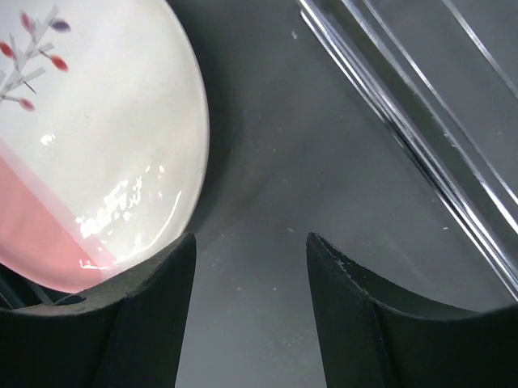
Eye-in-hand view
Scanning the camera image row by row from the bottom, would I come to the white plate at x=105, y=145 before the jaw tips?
no
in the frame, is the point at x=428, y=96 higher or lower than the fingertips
higher
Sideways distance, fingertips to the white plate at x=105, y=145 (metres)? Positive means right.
-0.096
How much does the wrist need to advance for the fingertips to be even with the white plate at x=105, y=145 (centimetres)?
7.7
